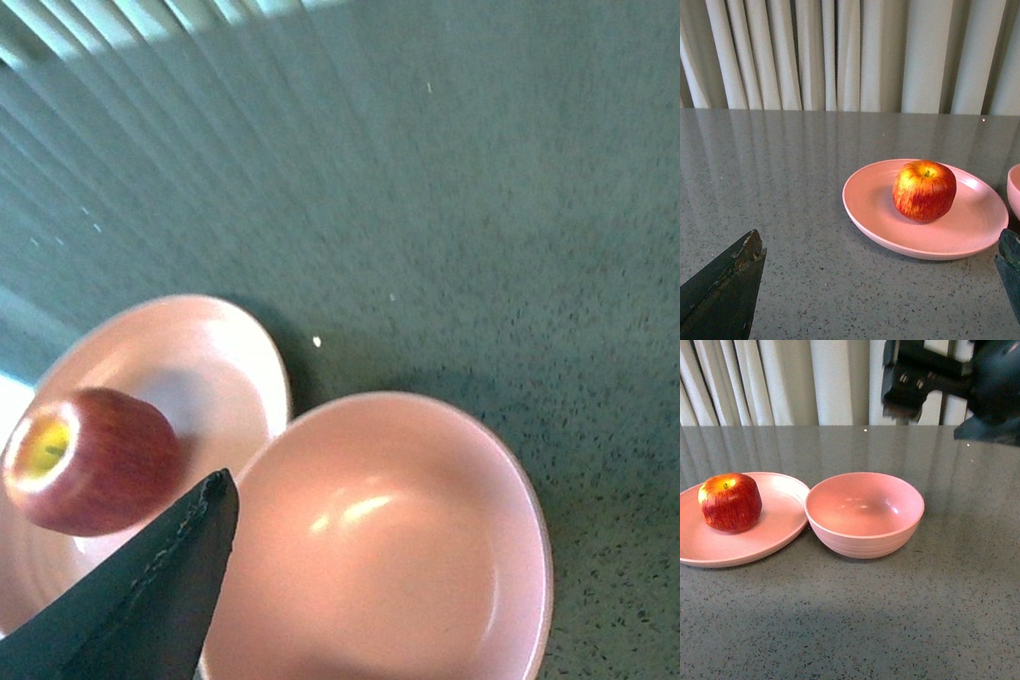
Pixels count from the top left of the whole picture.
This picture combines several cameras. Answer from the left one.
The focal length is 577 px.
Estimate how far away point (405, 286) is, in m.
0.326
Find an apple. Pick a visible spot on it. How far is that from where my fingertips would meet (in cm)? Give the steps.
Where the fingertips would meet: at (449, 482), depth: about 10.0 cm
Apple: at (94, 462), depth: about 26.5 cm
Forward = object depth - fingertip depth = 26.5 - 10.0 = 16.5 cm
Right of the fingertips: about -15.2 cm
Down from the fingertips: about 2.8 cm
Distance = sqrt(forward^2 + right^2 + down^2) = sqrt(16.5^2 + (-15.2)^2 + 2.8^2) = 22.6 cm
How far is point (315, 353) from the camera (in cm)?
32.8
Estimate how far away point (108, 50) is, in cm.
62.5
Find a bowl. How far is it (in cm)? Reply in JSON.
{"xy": [527, 506], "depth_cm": 19.2}
